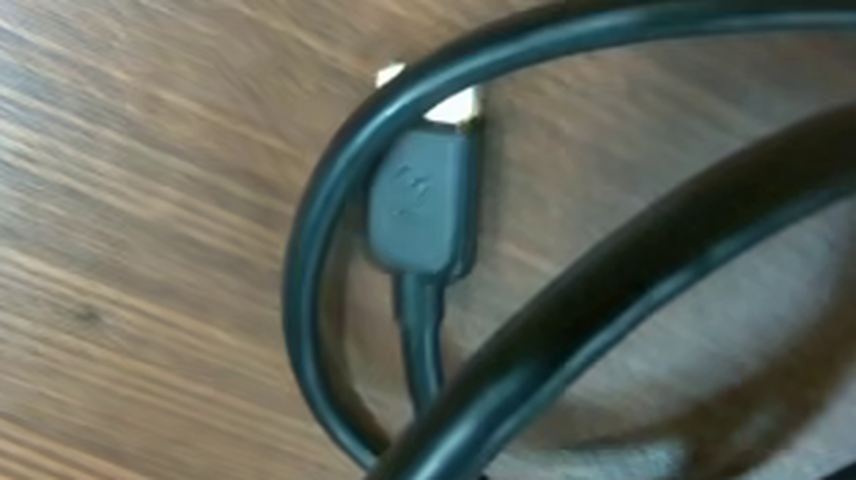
Find the distance between the small connector at pixel 426,174 and the camera. Answer in millimetres. Roughly is fine.
115
How long is the small connector at pixel 426,174 (millimetres)? Roughly is fine.
22
What's the small connector at pixel 426,174's width (millimetres)? Roughly is fine.
14
